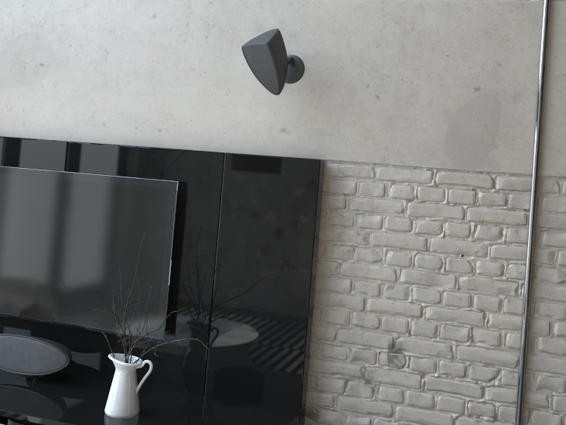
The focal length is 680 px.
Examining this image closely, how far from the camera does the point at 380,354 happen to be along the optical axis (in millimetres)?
3234

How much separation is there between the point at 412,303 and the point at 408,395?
42cm

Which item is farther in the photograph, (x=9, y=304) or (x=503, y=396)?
(x=9, y=304)

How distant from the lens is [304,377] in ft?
10.7

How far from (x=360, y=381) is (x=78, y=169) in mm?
1766

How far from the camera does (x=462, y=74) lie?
10.1 ft

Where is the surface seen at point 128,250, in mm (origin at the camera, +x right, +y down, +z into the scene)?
(-758, 184, 3406)

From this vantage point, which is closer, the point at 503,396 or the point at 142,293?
the point at 503,396

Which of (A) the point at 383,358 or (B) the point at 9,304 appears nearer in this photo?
(A) the point at 383,358

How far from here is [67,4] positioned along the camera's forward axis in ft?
12.0

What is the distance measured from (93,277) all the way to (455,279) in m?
1.76

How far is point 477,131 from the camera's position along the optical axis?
3.07 meters

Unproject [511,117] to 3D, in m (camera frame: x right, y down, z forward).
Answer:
(1.02, -0.43, 3.03)

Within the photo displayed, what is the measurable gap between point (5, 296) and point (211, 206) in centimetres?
121

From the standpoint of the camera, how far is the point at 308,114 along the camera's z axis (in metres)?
3.29

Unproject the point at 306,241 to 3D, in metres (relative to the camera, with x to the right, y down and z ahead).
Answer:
(0.11, 0.14, 3.22)

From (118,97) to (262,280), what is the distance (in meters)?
1.24

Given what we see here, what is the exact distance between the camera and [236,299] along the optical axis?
332cm

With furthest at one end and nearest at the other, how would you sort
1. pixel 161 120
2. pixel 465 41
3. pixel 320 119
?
pixel 161 120 → pixel 320 119 → pixel 465 41

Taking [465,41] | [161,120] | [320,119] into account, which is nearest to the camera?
[465,41]

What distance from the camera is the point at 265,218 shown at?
3.27 meters

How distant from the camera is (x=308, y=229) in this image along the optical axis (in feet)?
10.5

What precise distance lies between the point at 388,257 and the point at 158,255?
1.10 metres
